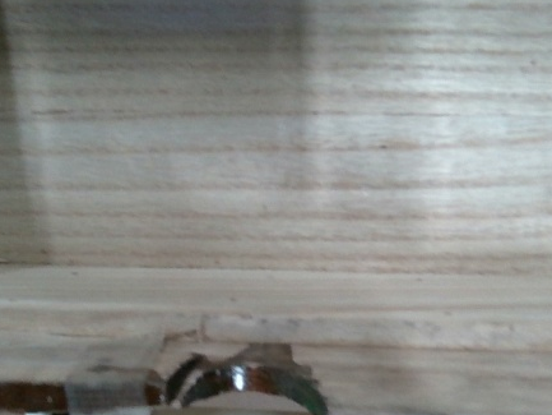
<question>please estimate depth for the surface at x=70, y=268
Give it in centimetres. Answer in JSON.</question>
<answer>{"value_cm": 18.0}</answer>
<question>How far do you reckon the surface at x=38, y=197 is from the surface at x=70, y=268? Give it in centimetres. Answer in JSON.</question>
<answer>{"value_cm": 2.8}</answer>
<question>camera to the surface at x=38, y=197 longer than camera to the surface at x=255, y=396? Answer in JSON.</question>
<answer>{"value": true}</answer>
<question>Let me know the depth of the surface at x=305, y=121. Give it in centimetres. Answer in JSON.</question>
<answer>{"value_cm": 16.7}</answer>
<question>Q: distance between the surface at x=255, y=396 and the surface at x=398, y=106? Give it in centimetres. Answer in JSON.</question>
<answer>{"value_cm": 10.4}</answer>
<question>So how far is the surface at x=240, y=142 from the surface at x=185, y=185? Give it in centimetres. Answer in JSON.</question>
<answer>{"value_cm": 2.5}</answer>
